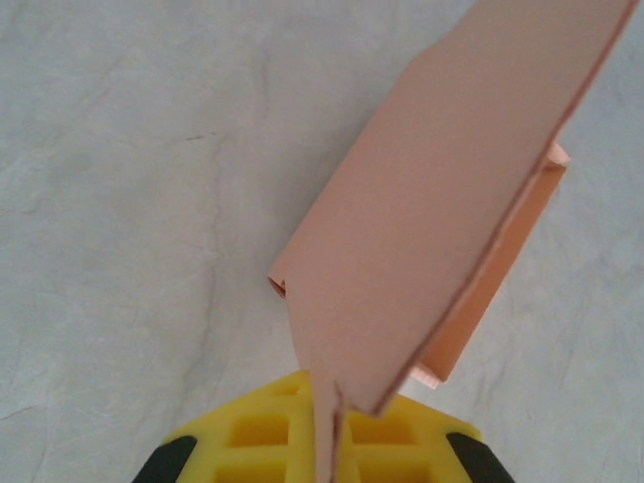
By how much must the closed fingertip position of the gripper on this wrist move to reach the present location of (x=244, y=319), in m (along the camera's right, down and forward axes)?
(-0.042, 0.008, 0.131)

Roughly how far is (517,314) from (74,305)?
0.27 metres

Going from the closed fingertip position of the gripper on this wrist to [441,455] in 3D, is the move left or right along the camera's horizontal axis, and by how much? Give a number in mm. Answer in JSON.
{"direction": "right", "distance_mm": 17}

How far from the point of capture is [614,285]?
294 mm

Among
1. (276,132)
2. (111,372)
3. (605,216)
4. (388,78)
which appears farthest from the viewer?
(605,216)

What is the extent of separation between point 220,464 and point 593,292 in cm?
31.8

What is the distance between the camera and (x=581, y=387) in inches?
10.98

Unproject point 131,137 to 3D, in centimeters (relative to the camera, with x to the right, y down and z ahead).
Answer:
(-10.2, -5.8, 21.7)

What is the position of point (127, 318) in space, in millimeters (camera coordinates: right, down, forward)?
(-101, 40, 209)

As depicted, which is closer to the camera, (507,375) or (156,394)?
(156,394)

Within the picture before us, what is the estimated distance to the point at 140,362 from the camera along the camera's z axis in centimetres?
20.9

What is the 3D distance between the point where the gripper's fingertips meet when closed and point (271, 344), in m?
0.14

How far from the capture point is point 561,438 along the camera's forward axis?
272 millimetres

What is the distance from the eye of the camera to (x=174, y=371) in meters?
0.21

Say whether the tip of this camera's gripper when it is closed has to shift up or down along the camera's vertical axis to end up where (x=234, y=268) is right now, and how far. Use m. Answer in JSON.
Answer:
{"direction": "up", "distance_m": 0.021}

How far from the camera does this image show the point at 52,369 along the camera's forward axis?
19.8 centimetres

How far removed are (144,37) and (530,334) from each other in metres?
0.31

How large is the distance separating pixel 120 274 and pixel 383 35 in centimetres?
22.1

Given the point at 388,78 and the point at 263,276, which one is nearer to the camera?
the point at 263,276

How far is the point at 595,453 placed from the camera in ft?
0.91

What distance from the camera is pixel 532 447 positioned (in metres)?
0.27

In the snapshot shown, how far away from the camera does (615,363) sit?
11.34 inches

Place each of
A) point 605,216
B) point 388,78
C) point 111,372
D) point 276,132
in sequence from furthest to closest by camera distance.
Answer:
point 605,216 → point 388,78 → point 276,132 → point 111,372

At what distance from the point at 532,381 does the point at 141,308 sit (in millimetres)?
257

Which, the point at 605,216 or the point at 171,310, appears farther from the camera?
the point at 605,216

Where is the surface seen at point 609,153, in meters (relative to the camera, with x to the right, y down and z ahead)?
(0.227, -0.069, 0.303)

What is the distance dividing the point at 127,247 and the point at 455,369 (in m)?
0.21
